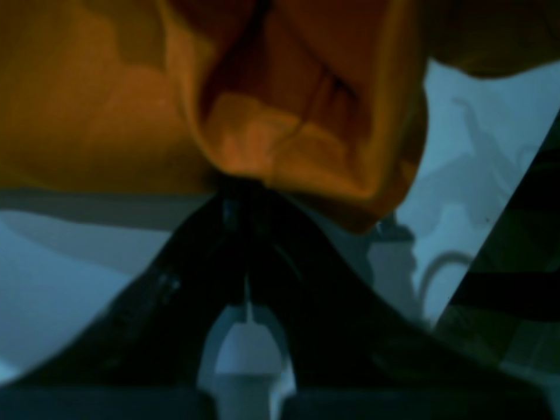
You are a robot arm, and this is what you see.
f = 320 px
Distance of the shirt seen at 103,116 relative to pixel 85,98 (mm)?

The distance is about 7 mm.

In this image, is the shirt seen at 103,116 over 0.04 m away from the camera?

yep

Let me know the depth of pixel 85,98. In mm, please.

About 85 mm.

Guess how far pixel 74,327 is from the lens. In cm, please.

Pixel 74,327 sits about 9.5 cm away.

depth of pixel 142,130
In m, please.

The camera is 0.088 m from pixel 142,130.

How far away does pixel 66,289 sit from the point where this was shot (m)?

Approximately 0.096 m.

